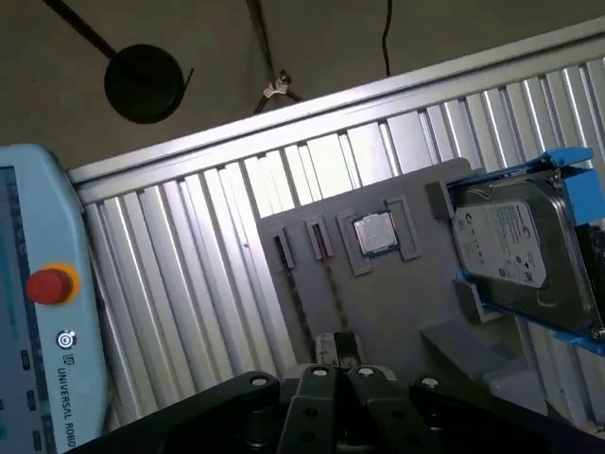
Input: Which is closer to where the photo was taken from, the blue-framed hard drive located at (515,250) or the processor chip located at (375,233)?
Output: The blue-framed hard drive.
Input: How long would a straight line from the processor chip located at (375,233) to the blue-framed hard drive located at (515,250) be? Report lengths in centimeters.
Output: 11.6 centimeters.
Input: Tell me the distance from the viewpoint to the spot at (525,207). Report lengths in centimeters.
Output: 22.9 centimeters.
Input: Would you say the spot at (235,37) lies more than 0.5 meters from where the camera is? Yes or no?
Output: Yes.
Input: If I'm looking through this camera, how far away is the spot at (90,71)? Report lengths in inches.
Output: 46.0 inches.
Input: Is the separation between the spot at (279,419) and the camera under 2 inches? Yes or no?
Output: No.
